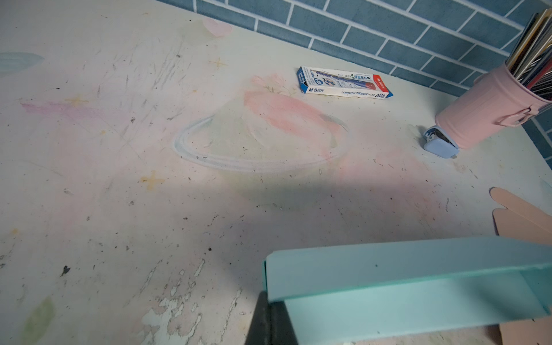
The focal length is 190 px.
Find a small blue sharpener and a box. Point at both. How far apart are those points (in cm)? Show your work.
Small blue sharpener: at (440, 145), depth: about 35.2 cm
Box: at (319, 80), depth: about 34.8 cm
Gap across the image: about 24.6 cm
Depth gap = 35.2 - 34.8 = 0.4 cm
Straight-line distance = sqrt(gap across the image^2 + depth gap^2) = sqrt(24.6^2 + 0.4^2) = 24.6 cm
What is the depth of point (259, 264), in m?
0.210
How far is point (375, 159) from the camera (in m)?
0.324
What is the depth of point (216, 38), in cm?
35.1
